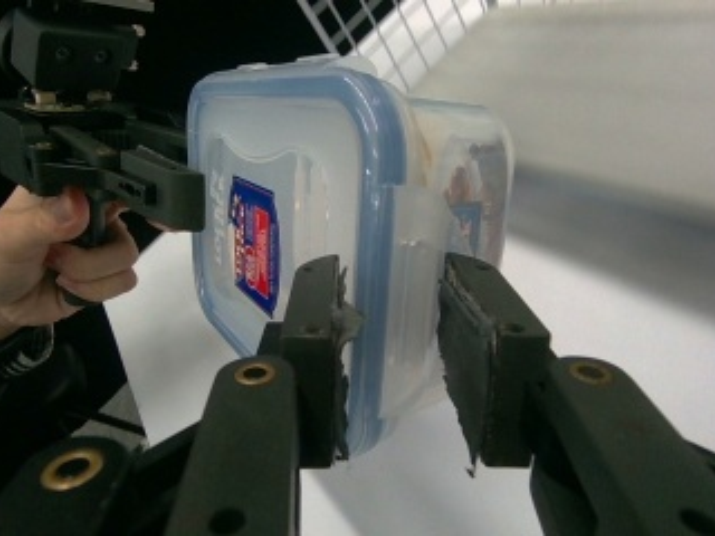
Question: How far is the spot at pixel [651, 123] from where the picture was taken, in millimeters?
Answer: 263 millimeters

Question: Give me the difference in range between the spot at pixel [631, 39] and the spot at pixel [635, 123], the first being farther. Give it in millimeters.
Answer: 44 millimeters

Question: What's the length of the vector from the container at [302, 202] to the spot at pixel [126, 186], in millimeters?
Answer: 97 millimeters

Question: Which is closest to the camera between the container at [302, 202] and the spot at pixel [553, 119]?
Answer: The container at [302, 202]

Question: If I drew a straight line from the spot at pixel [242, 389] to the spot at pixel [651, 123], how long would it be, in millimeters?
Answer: 280 millimeters

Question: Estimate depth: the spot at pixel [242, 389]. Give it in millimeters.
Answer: 63 millimeters

